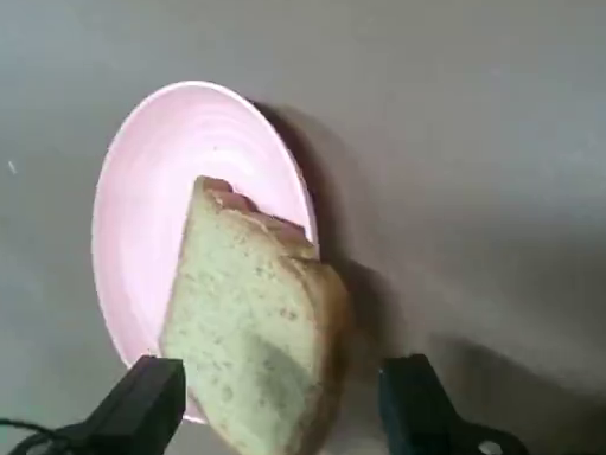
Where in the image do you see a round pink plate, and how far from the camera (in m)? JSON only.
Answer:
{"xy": [155, 180], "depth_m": 0.316}

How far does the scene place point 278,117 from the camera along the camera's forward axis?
260 millimetres

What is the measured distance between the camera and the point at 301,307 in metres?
0.187

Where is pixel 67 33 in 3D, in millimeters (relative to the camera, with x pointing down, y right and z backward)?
(-173, -210, -407)

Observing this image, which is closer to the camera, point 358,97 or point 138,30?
point 358,97

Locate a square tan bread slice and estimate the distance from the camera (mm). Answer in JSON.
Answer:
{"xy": [252, 339], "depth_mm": 212}

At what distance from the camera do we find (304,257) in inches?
7.83

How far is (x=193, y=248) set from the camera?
0.260 meters

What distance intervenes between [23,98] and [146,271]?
27.4 cm

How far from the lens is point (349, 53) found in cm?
22.9

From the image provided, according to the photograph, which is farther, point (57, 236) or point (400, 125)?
point (57, 236)

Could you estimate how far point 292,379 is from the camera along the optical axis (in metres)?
0.190

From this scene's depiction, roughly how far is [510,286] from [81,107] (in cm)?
37.0

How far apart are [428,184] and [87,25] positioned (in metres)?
0.334

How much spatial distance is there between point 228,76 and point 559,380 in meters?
0.238

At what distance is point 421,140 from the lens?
207 mm

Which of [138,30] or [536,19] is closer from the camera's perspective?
[536,19]

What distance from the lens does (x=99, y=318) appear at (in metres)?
0.391

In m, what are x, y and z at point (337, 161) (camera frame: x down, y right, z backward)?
(-0.034, 0.018, -0.236)
